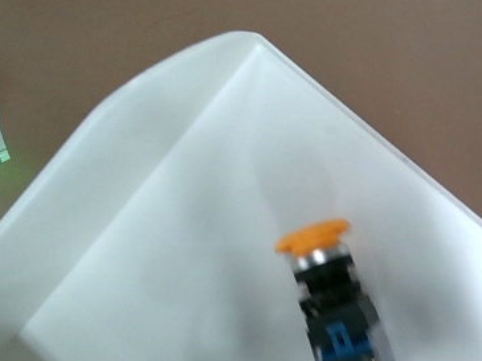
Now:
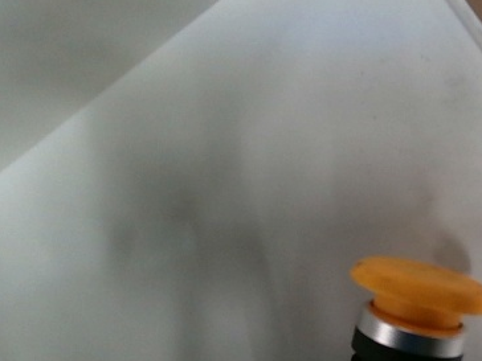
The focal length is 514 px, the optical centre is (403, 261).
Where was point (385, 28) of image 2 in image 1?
[286, 112]
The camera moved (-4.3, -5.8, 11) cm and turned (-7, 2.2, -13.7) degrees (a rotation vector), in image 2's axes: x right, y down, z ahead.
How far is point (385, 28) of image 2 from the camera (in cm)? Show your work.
In image 1: (286, 112)
Lens distortion: small
With the camera's turn undone = (286, 112) rotated by (7, -2.2, 13.7) degrees = (308, 12)
Disparity in x = 308 - 385 = -77 px
Pixels from centre = 308 - 403 = -95 px
Depth = (focal length * move right - pixels from centre * move ahead) / disparity = (514 * (-4.3) - (-95) * 11) / (-77) = (-2210.2 - (-1045)) / (-77) = -1165.2 / (-77) = 15.1 cm
